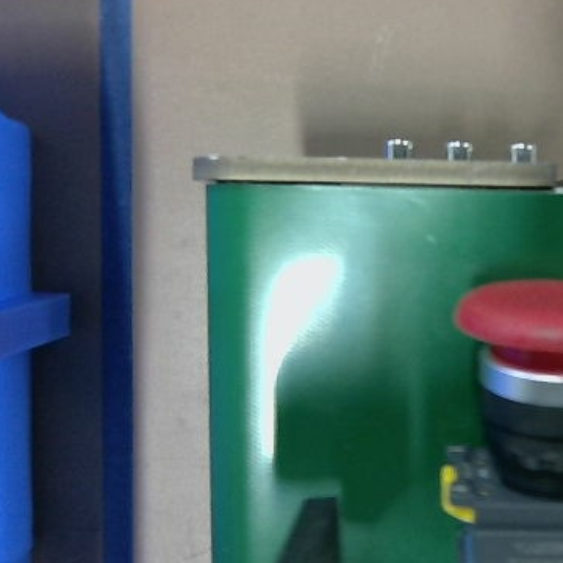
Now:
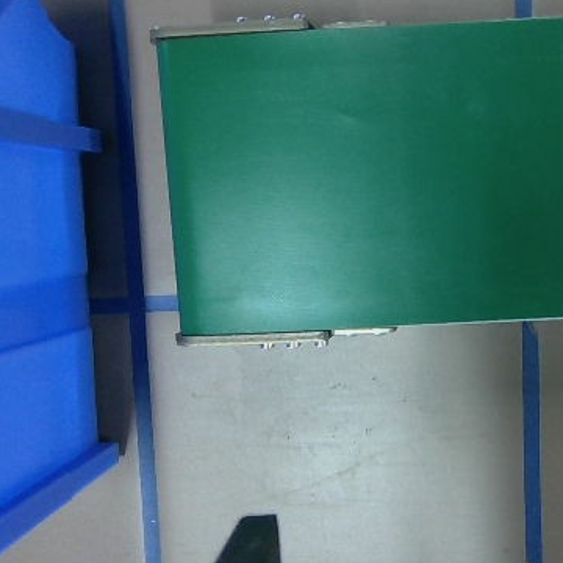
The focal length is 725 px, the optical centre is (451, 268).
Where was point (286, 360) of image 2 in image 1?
out of view
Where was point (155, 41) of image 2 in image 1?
[205, 181]
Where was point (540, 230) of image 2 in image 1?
out of view
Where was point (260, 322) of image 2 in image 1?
out of view
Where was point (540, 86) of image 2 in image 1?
out of view
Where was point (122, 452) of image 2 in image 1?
out of view
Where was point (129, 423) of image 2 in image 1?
out of view
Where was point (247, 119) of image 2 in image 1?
[400, 367]
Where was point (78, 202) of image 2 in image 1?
[20, 432]
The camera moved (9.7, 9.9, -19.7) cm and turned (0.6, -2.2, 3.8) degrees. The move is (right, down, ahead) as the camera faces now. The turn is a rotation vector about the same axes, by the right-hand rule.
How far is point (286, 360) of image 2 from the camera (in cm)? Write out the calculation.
Same point in image 1: out of view, so can't triangulate
Estimated depth ~ 44.1 cm
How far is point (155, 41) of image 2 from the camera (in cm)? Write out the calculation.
Same point in image 1: (205, 181)
Lens distortion: small
Corrected for the turn = (205, 181) rotated by (-0.6, 2.2, -3.8) degrees = (231, 205)
Parallax in y = 205 - 41 = 164 px
Pixels from centre = 205 - 268 = -63 px
Depth = (focal length * move down - pixels from centre * move ahead) / parallax = (725 * 9.9 - (-63) * (-19.7)) / 164 = (7177.5 - 1241.1) / 164 = 5936.4 / 164 = 36.2 cm
